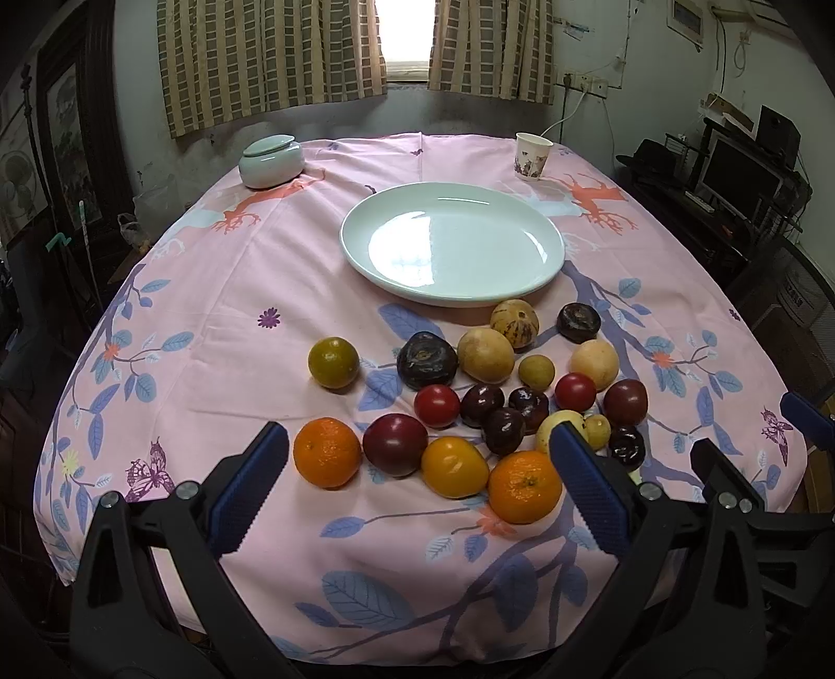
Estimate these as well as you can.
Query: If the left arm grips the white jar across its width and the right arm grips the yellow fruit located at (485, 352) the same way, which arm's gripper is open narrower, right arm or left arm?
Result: right arm
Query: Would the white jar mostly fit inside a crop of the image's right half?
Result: no
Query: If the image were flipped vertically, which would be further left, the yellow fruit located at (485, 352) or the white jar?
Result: the white jar
